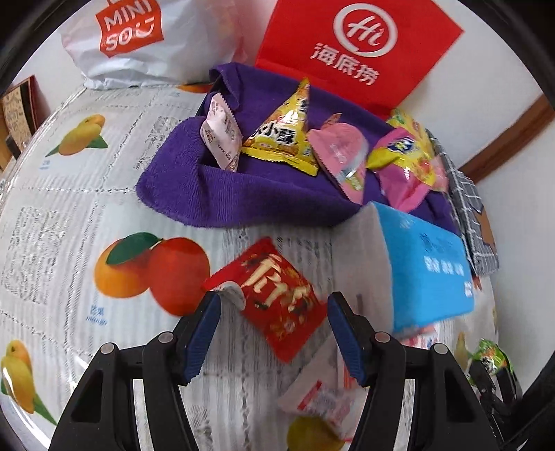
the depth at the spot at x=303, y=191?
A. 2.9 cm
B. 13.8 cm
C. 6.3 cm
B.
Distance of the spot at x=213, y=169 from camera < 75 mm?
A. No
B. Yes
A.
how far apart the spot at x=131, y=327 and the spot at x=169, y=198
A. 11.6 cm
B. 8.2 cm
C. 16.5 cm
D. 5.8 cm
B.
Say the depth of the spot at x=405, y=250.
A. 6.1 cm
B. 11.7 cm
B.
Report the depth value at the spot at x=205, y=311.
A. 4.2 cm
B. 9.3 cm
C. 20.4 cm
B.
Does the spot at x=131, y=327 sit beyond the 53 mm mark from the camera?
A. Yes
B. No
A.
